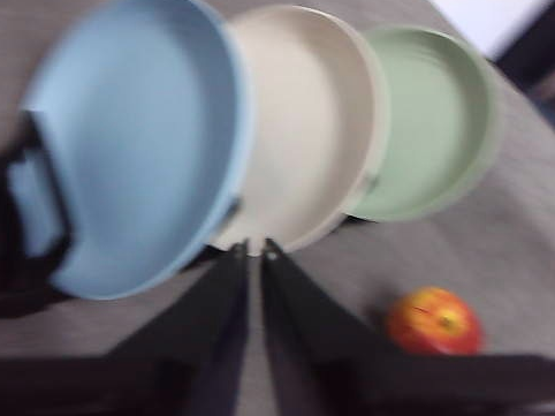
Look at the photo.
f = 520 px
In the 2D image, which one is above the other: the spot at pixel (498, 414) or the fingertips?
the fingertips

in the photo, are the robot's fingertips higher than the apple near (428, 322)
yes

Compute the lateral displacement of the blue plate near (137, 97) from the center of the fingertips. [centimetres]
left: 8.0 cm

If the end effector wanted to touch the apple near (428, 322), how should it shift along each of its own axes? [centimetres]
right: 13.6 cm / down: 19.8 cm / forward: 22.4 cm

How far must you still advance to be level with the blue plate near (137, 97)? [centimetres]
23.0 cm

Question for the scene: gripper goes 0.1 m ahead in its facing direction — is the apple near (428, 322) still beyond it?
yes

